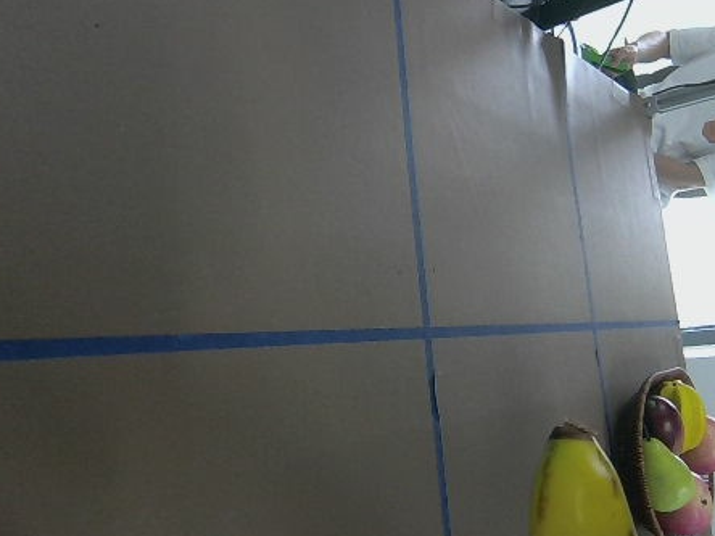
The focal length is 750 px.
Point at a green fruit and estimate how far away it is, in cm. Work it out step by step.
Position in the image: (670, 478)
Edge pixels: (666, 446), (673, 508)
Span in the image = sqrt((673 - 666)^2 + (508 - 446)^2) = 62 px
Actual span ≈ 7.3 cm
Depth = focal length * actual span / span in the image = 750 * 7.3 / 62 = 88.3 cm
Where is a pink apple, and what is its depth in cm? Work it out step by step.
Position in the image: (691, 519)
Edge pixels: (667, 534), (711, 492)
Span in the image = sqrt((711 - 667)^2 + (534 - 492)^2) = 61 px
Actual span ≈ 8.1 cm
Depth = focal length * actual span / span in the image = 750 * 8.1 / 61 = 99.6 cm
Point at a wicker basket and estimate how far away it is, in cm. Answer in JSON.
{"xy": [630, 419], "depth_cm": 98.3}
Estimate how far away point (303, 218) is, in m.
0.549
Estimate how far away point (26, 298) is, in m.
0.372
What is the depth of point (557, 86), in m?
1.013
